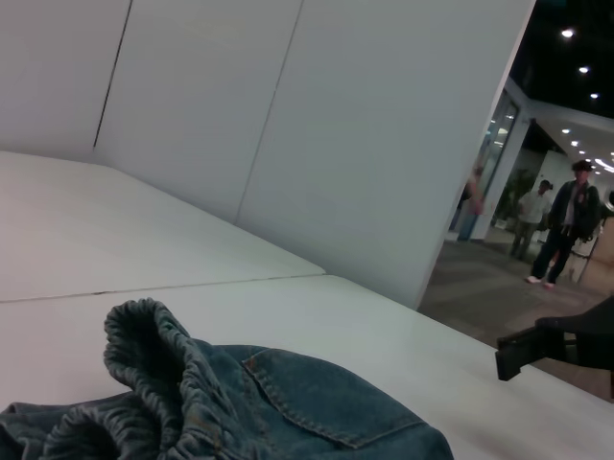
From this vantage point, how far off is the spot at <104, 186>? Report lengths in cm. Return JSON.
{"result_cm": 105.7}
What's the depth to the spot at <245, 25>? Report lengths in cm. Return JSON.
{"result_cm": 108.6}
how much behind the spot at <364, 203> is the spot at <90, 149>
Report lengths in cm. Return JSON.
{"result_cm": 25.8}
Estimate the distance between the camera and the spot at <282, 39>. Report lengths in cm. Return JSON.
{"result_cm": 105.1}
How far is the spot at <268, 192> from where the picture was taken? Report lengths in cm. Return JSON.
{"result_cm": 106.7}
